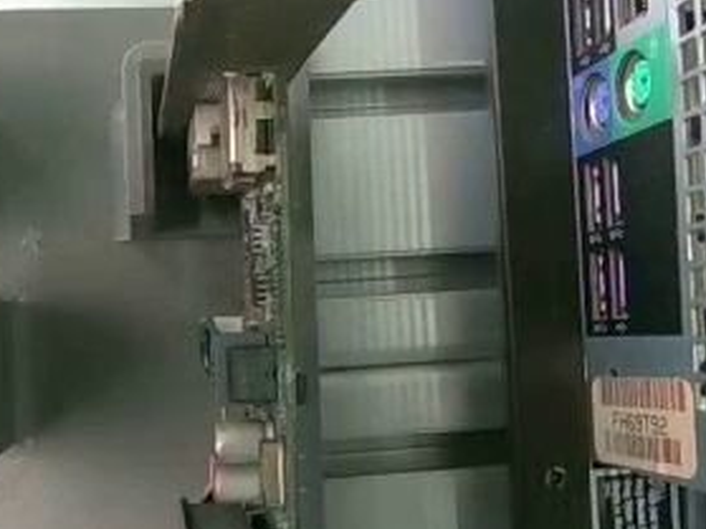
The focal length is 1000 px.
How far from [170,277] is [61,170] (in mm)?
32

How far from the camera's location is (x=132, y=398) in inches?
8.17

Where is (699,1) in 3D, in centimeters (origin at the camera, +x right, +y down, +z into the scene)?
(5.4, -4.1, 17.2)

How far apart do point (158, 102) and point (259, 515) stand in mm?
75

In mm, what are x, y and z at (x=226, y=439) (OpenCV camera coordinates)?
(-18, 25, 143)

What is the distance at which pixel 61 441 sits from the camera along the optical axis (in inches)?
8.02

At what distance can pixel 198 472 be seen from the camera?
0.209 m

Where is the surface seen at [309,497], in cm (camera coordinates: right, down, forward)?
(-0.6, 3.4, 14.5)

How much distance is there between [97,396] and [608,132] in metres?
0.115

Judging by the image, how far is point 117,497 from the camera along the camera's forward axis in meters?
0.205

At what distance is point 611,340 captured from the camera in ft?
0.669

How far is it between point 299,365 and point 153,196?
0.168ft

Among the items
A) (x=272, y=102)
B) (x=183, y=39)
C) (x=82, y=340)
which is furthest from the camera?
(x=82, y=340)

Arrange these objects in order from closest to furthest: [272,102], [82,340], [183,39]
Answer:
1. [183,39]
2. [272,102]
3. [82,340]

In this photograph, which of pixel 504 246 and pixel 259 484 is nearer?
pixel 259 484

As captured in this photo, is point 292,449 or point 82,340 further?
point 82,340

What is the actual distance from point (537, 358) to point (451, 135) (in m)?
0.053

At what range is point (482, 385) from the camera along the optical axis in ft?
0.746

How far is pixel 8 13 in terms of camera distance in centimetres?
21.0

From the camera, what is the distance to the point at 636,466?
0.640 feet

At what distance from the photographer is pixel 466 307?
0.748 ft

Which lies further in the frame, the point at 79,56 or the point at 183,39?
the point at 79,56
